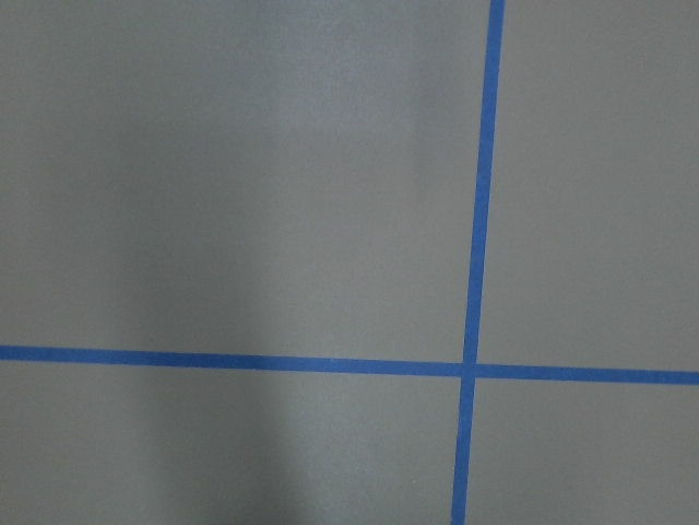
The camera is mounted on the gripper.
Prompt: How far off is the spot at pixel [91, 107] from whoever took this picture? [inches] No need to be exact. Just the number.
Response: 13

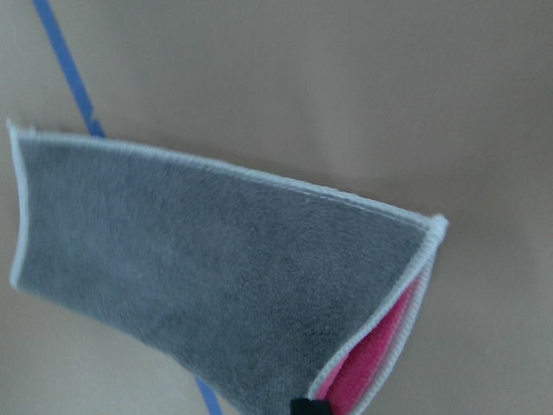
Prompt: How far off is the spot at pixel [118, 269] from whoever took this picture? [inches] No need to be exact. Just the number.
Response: 9

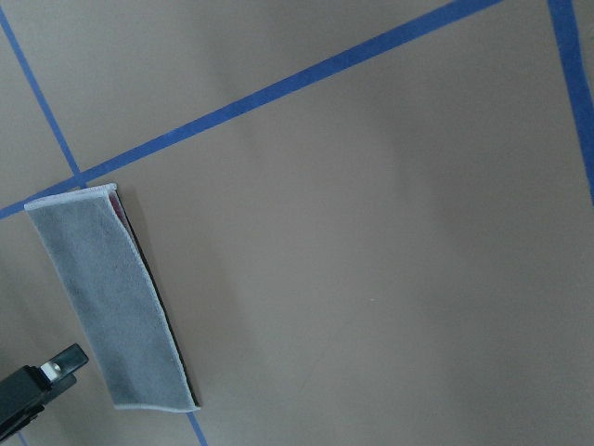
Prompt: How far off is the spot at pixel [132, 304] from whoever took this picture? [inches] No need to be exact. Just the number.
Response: 17

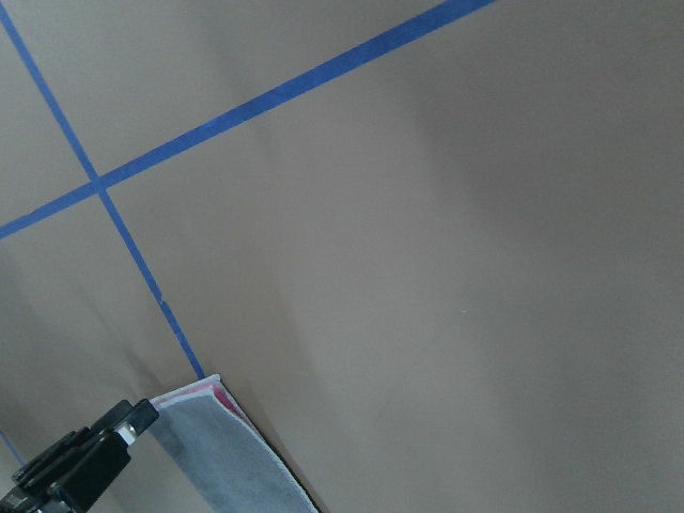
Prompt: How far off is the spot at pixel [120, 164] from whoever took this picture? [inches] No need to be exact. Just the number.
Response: 14

